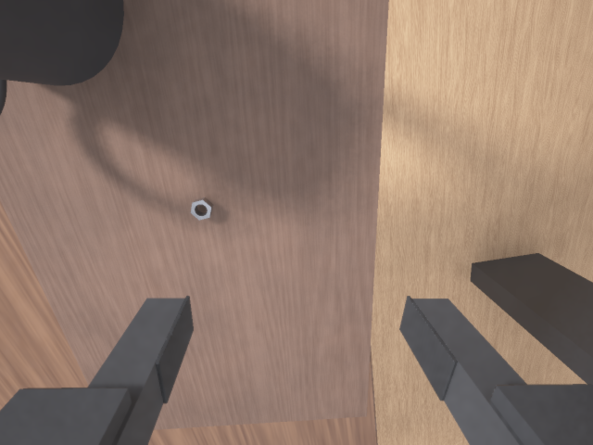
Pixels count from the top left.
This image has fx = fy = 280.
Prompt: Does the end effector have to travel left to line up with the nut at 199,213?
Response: yes

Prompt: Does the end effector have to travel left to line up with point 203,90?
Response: yes

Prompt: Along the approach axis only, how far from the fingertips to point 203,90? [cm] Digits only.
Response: 10.0

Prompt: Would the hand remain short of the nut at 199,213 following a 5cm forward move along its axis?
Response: yes

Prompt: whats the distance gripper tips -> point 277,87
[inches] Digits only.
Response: 5.1

